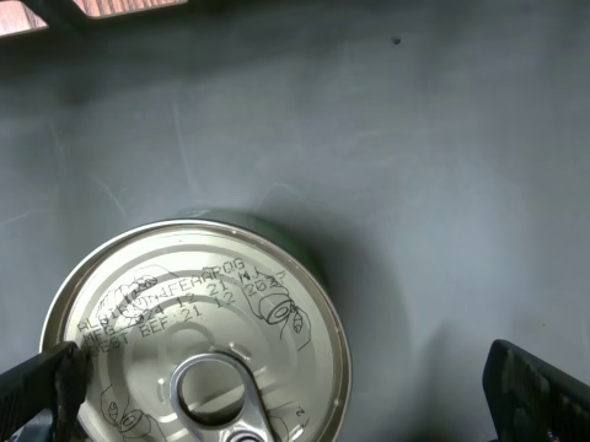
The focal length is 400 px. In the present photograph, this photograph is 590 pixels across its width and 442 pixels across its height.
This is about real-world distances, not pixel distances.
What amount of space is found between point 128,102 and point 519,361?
120 millimetres

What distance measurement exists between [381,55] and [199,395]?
106 millimetres

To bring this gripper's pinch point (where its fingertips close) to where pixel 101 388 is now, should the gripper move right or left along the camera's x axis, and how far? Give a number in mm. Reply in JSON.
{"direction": "left", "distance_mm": 45}

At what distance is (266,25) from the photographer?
11.4cm

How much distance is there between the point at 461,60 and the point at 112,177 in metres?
0.110

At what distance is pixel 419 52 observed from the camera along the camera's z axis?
4.65 inches

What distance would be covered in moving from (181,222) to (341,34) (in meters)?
0.071

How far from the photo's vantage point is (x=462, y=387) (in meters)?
0.132

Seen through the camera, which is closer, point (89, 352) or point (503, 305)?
point (89, 352)

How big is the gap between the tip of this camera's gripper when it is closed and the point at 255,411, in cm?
1.4

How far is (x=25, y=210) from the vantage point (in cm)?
11.9

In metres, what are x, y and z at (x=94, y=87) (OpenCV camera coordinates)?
(-0.059, -0.039, 0.116)

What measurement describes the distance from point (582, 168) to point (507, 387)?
0.259 feet

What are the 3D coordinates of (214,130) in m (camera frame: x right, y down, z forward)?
(-0.024, -0.027, 0.119)

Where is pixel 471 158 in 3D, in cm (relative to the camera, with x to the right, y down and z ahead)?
(5.4, -1.9, 12.4)

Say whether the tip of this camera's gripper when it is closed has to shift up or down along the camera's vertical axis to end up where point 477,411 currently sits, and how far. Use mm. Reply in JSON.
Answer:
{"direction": "down", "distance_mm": 30}

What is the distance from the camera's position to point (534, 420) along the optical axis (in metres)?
0.078

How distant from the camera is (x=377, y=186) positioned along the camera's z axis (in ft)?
0.404

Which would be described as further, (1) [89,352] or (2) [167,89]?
(2) [167,89]

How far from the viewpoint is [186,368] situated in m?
0.096

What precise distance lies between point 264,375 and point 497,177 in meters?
0.091

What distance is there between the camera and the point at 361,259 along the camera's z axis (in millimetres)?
126

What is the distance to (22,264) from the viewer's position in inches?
4.76

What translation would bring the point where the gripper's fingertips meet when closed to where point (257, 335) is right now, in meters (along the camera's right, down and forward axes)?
(-0.006, -0.006, 0.000)
